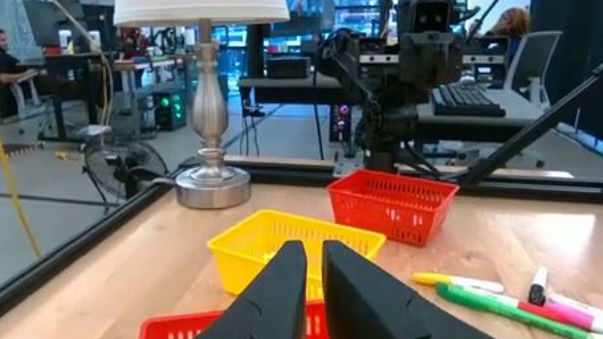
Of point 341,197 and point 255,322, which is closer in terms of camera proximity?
point 255,322

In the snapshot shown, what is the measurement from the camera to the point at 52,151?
4.221 metres

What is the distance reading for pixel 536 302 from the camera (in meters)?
0.435

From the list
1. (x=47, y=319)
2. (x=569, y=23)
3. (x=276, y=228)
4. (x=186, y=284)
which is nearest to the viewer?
(x=47, y=319)

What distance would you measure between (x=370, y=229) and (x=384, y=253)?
2.16 inches

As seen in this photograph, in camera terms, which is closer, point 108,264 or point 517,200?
point 108,264

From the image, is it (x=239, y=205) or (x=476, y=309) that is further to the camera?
(x=239, y=205)

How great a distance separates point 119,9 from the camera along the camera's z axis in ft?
1.838

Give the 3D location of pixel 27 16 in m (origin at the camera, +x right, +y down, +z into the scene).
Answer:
(-2.416, -1.351, 3.601)

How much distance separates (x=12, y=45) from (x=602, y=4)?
5213mm

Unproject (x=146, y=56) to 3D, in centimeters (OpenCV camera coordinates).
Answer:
(-163.2, -119.0, 441.2)

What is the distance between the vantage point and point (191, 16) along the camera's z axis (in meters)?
0.535

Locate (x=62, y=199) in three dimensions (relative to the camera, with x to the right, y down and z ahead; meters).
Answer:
(-1.774, 0.221, 3.041)

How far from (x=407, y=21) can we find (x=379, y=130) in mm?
191

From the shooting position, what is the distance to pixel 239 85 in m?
1.235

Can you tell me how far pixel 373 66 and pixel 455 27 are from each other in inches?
4.54

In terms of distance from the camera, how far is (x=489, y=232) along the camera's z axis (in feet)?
2.014

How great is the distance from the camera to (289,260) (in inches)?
3.60

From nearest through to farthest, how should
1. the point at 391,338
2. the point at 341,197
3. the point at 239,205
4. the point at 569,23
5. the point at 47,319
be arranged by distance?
the point at 391,338, the point at 47,319, the point at 341,197, the point at 239,205, the point at 569,23

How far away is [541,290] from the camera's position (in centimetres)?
45.0

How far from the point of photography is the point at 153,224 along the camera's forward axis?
2.023 feet

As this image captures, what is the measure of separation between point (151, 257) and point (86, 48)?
401.5 cm

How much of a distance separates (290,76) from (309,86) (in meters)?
0.078
